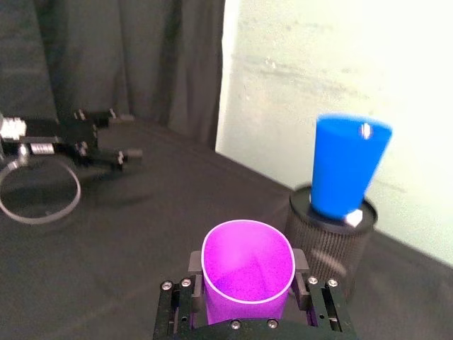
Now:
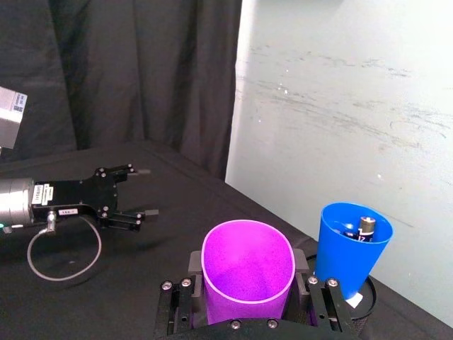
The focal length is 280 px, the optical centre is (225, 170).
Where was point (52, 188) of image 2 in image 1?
[23, 122]
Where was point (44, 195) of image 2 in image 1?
[16, 128]
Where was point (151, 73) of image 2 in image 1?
[135, 45]
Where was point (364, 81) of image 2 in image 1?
[351, 45]
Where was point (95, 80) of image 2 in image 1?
[76, 49]
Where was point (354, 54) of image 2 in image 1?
[342, 19]
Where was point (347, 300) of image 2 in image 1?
[347, 216]
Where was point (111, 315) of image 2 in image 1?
[90, 259]
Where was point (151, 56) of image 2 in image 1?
[136, 27]
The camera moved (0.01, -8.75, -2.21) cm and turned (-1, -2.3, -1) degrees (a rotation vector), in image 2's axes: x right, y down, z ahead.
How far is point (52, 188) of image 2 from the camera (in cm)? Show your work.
Same point in image 1: (23, 122)
Lens distortion: small
Corrected for the turn = (23, 122) rotated by (1, 2.3, 1) degrees = (40, 115)
Parallax in y = 115 − 188 = -73 px
Pixels from centre = 115 − 170 = -55 px
Depth = (focal length × move down − pixels from centre × move ahead) ÷ parallax = (280 × (-8.75) − (-55) × (-2.21)) ÷ (-73) = (-2450 − 121.55) ÷ (-73) = -2571.55 ÷ (-73) = 35.2 cm
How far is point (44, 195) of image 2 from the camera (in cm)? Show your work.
Same point in image 1: (16, 128)
Lens distortion: small
Corrected for the turn = (16, 128) rotated by (1, 2.3, 1) degrees = (33, 121)
Parallax in y = 121 − 195 = -74 px
Pixels from centre = 121 − 170 = -49 px
Depth = (focal length × move down − pixels from centre × move ahead) ÷ parallax = (280 × (-8.75) − (-49) × (-2.21)) ÷ (-74) = (-2450 − 108.29) ÷ (-74) = -2558.29 ÷ (-74) = 34.6 cm
